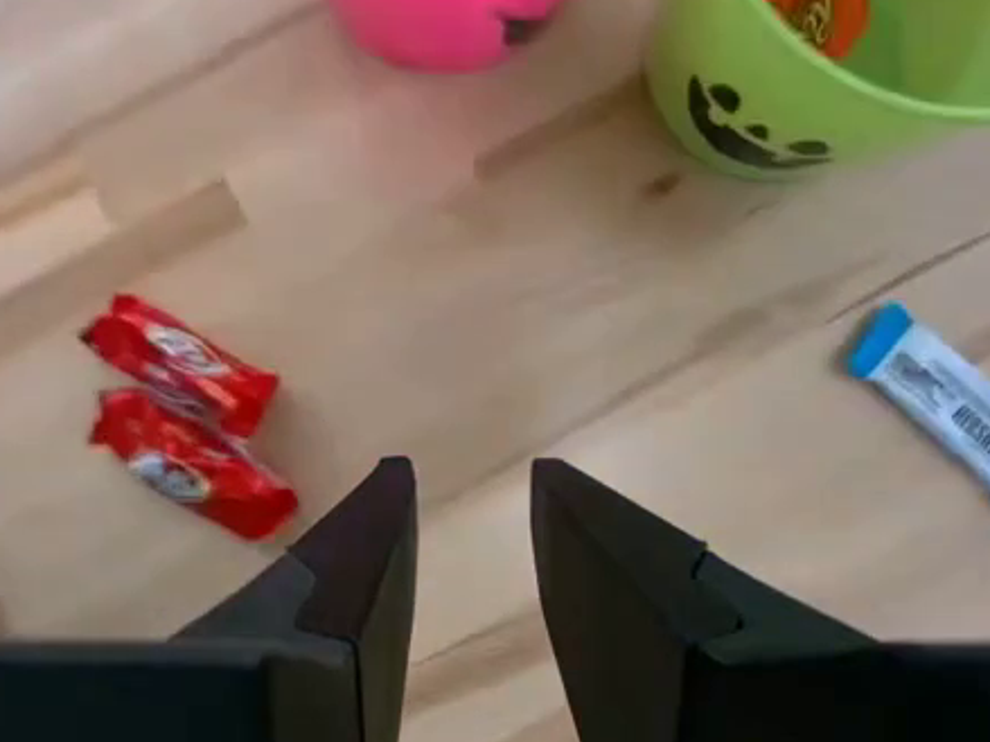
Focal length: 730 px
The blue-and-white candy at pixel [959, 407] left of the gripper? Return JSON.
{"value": false}
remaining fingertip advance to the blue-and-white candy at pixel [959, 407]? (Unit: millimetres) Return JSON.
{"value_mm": 174}
